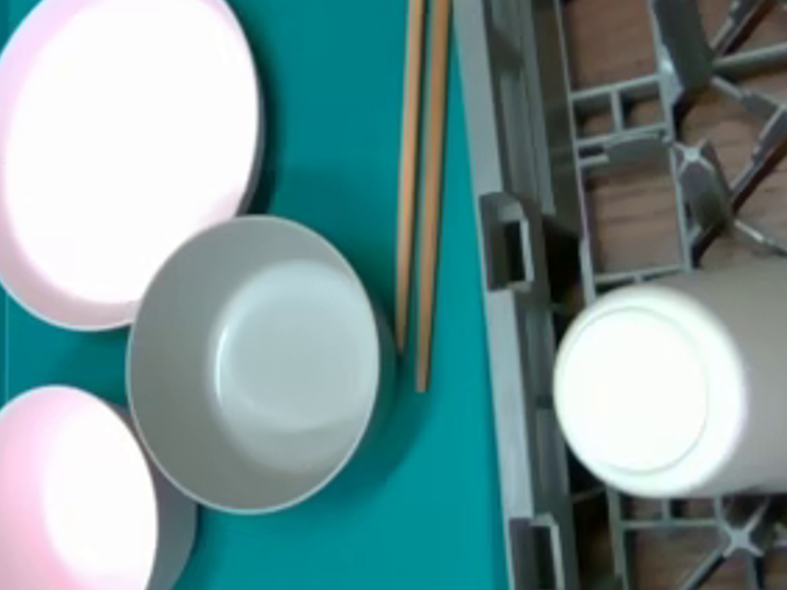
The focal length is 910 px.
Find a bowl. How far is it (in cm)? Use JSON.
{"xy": [260, 354], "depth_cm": 41.1}
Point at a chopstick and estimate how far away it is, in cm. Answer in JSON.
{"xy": [407, 235], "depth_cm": 38.1}
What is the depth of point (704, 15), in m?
0.332
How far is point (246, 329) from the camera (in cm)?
41.5
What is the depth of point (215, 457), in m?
0.399
